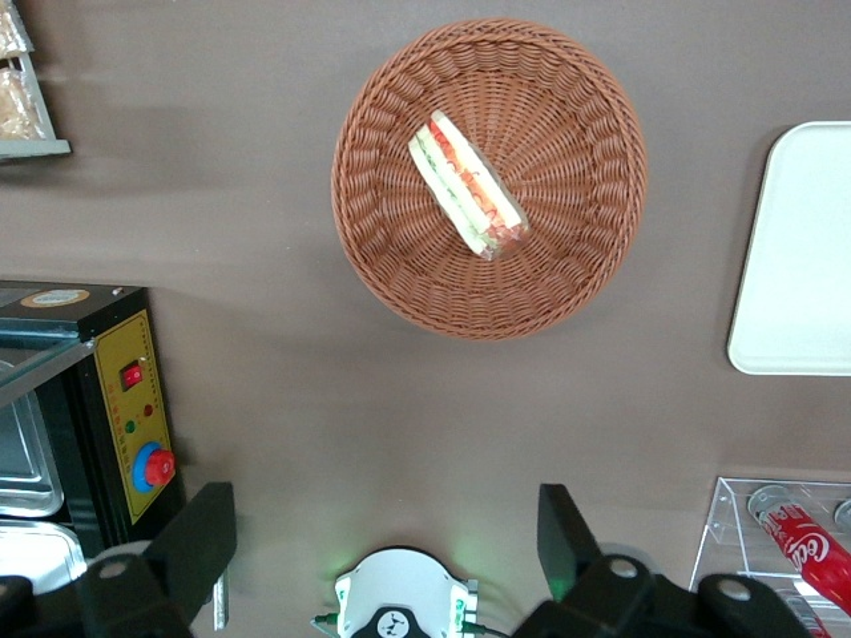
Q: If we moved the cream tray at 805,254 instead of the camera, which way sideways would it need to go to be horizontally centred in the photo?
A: left
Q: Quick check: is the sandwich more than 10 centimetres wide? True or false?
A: false
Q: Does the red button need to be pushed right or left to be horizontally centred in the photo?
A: right
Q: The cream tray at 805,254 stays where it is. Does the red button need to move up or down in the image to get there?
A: up
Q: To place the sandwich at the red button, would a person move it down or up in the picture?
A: down
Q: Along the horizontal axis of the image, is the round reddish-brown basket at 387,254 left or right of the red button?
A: right
